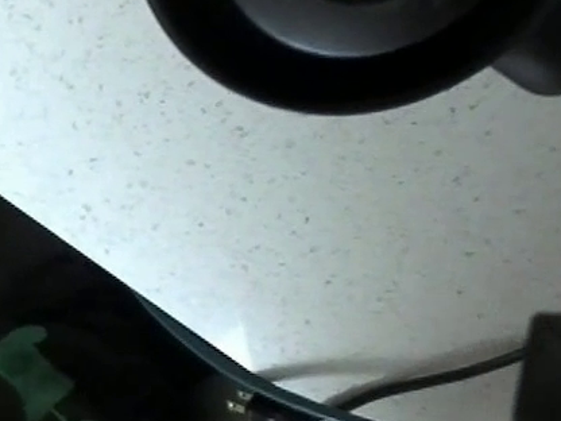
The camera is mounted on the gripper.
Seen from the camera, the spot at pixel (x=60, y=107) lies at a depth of 497 mm.
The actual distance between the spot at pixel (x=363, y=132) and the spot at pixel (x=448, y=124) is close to 42 mm.
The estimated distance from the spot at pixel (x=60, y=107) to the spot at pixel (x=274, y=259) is 154 mm.
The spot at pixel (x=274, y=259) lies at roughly 571 mm from the camera.
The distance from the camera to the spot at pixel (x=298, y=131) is 526 mm.
